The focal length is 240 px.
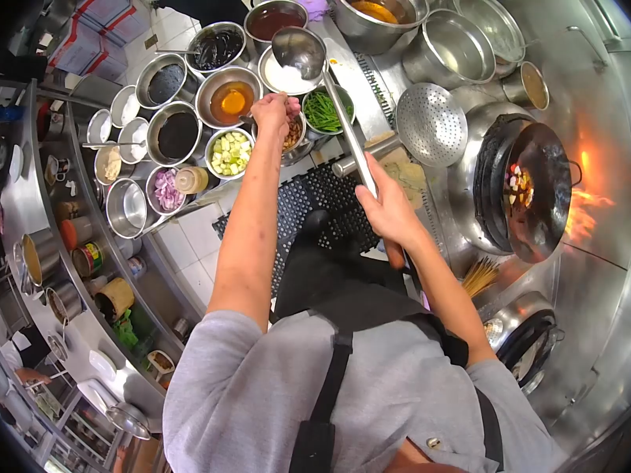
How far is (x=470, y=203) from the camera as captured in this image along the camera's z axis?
1.962 feet

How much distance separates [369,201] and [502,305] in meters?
0.816

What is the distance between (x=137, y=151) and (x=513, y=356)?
4.953 ft

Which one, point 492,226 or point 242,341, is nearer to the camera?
point 242,341

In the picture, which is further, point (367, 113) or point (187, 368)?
point (367, 113)

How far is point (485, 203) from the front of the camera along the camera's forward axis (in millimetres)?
560

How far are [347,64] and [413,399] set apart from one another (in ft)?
2.218

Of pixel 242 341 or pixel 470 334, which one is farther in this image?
pixel 470 334

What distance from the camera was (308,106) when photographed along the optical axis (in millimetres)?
488

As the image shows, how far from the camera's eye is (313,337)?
0.266 metres

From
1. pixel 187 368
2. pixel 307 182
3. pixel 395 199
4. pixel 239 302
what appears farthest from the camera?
pixel 307 182

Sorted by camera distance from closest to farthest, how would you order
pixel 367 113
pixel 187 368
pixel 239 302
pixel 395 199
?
pixel 187 368, pixel 239 302, pixel 395 199, pixel 367 113

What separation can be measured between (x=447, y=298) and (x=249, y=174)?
1.248ft

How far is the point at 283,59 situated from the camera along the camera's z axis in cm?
43.2

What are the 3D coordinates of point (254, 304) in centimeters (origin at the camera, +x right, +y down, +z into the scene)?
(-8.2, 9.1, 30.9)

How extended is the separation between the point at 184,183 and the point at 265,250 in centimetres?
22.9

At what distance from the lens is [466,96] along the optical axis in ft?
1.849

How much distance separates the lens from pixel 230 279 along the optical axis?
0.330 meters

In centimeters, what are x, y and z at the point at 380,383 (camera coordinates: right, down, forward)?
(6.4, 14.9, 20.5)

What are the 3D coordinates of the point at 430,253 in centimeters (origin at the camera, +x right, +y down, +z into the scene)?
(17.1, 2.5, 33.2)

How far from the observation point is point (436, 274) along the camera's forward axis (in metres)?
0.332

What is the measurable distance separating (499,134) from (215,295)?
2.556 ft

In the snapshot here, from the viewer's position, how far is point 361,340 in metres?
0.260
